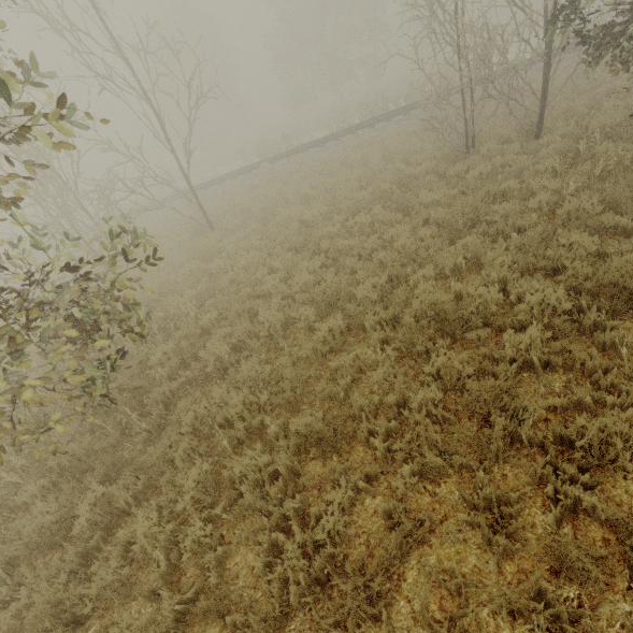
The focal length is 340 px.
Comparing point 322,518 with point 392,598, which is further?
point 322,518

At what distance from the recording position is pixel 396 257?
300 inches

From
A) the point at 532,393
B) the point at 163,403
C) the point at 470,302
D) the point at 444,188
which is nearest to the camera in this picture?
the point at 532,393

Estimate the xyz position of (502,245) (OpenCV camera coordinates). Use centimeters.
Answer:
(351, -133, 649)

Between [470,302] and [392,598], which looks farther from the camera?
[470,302]

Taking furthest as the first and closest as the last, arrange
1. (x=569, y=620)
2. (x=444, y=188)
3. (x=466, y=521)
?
(x=444, y=188) > (x=466, y=521) > (x=569, y=620)

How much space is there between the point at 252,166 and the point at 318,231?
16517mm

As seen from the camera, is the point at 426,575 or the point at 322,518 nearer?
the point at 426,575

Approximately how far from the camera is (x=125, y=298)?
4627mm

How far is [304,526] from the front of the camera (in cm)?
386

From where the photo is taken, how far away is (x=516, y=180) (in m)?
8.51

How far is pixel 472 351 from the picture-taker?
16.6 ft

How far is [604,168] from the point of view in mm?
7300

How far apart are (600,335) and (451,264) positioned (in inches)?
106

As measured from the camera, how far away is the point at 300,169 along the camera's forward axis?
1893 cm

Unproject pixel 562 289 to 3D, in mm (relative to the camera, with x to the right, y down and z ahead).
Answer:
(3277, -352, 4554)

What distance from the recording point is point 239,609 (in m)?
3.41

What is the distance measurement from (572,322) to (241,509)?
491 centimetres

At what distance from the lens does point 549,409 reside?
3949 mm

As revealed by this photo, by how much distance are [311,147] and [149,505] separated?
20782mm

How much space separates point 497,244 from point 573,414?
13.6ft

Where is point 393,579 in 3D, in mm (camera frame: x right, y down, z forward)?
(730, 2487, 3168)
